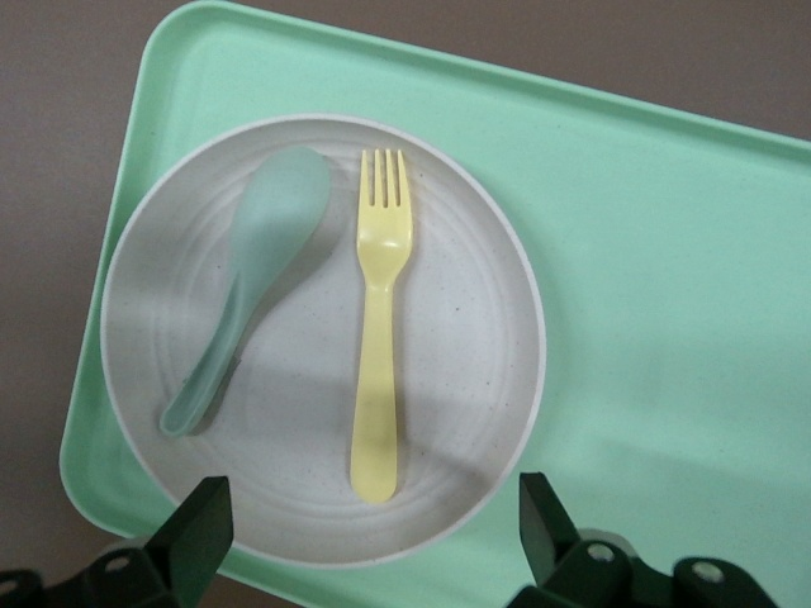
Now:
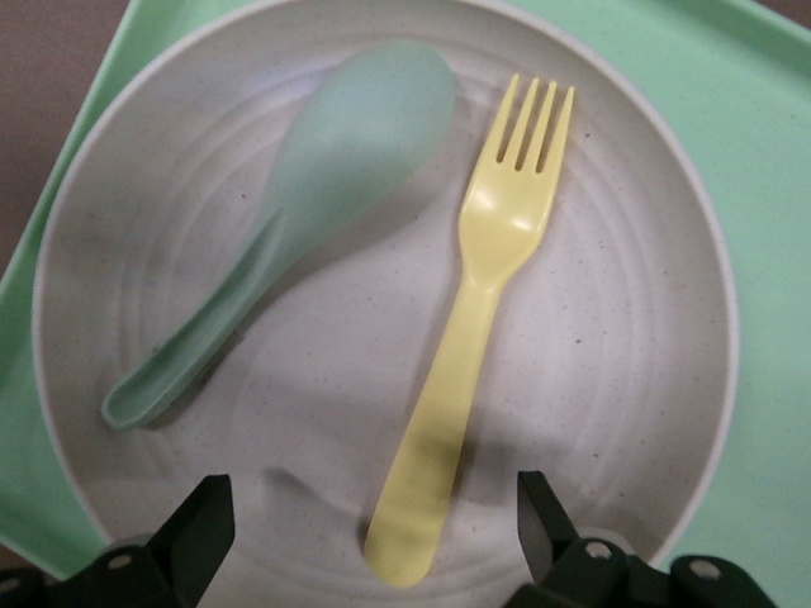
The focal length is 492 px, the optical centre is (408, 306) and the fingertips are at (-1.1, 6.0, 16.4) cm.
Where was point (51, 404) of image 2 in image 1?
[128, 429]
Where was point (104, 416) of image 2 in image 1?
[163, 431]
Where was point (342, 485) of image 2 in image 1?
[328, 444]
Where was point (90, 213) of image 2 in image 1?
[126, 301]
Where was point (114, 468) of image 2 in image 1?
[178, 465]
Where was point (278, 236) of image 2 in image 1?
[242, 290]
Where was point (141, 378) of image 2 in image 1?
[180, 401]
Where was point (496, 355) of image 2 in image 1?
[405, 331]
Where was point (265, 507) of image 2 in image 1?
[281, 470]
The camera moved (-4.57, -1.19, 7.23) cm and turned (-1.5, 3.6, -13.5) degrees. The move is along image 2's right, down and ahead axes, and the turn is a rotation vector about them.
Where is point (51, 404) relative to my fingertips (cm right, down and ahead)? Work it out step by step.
Same point in image 1: (128, 429)
Lens distortion: small
Corrected for the turn = (128, 429) rotated by (1.5, -3.6, 13.5) degrees = (67, 345)
Shift in y = 345 - 404 = -59 px
Pixels from centre = 345 - 306 = 39 px
Depth = (focal length * move down - pixels from centre * move ahead) / shift = (492 * (-1.19) - 39 * 7.23) / (-59) = (-585.48 - 281.97) / (-59) = -867.45 / (-59) = 14.7 cm
Right of the camera ~ -10.8 cm
Down from the camera ~ 3.0 cm
Offset = (right, down, depth) - fingertips = (-10.8, 3.0, 14.7) - (-1.1, 6.0, 16.4) = (-9.7, -3.0, -1.7) cm
Between the fingers? no
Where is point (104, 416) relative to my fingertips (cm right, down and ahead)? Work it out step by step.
Same point in image 1: (163, 431)
Lens distortion: small
Corrected for the turn = (163, 431) rotated by (1.5, -3.6, 13.5) degrees = (103, 356)
Shift in y = 356 - 416 = -60 px
Pixels from centre = 356 - 306 = 50 px
Depth = (focal length * move down - pixels from centre * move ahead) / shift = (492 * (-1.19) - 50 * 7.23) / (-60) = (-585.48 - 361.5) / (-60) = -946.98 / (-60) = 15.8 cm
Right of the camera ~ -9.9 cm
Down from the camera ~ 3.6 cm
Offset = (right, down, depth) - fingertips = (-9.9, 3.6, 15.8) - (-1.1, 6.0, 16.4) = (-8.8, -2.4, -0.6) cm
Between the fingers? no
